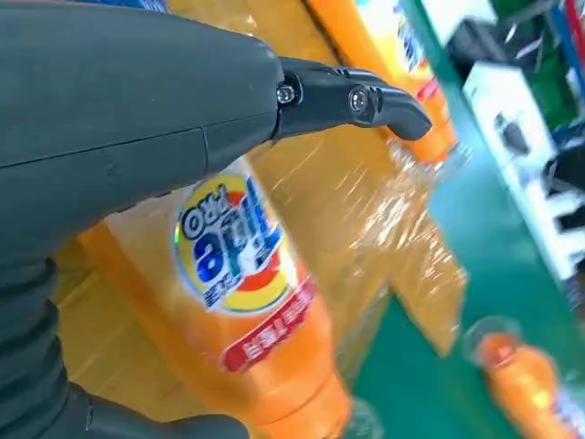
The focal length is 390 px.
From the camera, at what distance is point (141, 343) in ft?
0.67

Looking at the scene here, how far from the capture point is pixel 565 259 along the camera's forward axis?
2.598 feet

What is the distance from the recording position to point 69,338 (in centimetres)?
18.5

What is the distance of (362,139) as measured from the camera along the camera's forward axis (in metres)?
0.41

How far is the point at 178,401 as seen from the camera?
0.21m

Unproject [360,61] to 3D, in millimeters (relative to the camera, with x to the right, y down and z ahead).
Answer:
(69, -159, 391)

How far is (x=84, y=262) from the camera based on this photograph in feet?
0.64

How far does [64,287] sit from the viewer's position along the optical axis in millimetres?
188

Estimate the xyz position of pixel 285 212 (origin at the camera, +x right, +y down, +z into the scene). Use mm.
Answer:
(-5, -5, 304)

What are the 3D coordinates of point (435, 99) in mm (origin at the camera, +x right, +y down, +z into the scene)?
(154, -129, 409)

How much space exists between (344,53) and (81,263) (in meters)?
0.32

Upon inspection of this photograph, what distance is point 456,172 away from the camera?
0.58 meters

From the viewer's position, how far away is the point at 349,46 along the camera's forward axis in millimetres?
389
